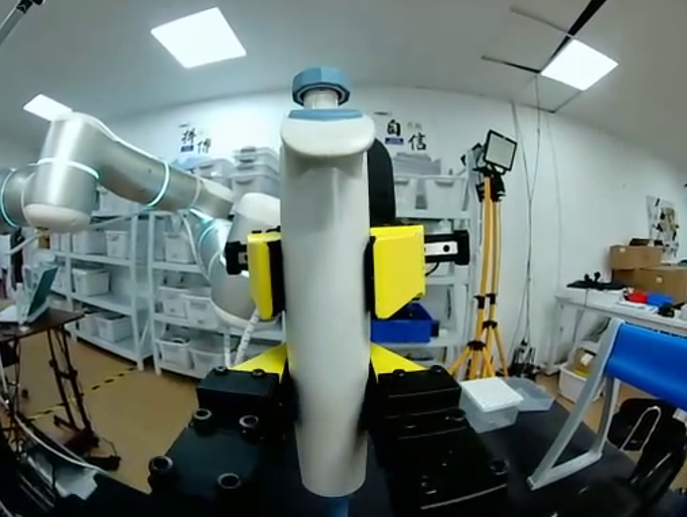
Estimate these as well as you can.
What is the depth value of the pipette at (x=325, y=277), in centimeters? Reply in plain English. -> From where the picture was taken, the pipette at (x=325, y=277) is about 7.3 centimeters away.
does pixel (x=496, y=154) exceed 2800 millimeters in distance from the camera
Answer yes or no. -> no
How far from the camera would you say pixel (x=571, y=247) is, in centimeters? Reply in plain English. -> The depth of pixel (x=571, y=247) is 221.2 centimeters.
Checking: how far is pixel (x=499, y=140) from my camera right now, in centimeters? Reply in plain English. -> From the lens, pixel (x=499, y=140) is about 142.2 centimeters away.
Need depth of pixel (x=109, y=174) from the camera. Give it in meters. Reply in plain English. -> In camera coordinates, pixel (x=109, y=174) has a depth of 0.346 meters.
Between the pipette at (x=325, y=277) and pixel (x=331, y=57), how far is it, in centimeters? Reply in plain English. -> The actual distance between pixel (x=331, y=57) and the pipette at (x=325, y=277) is close to 241.0 centimeters.
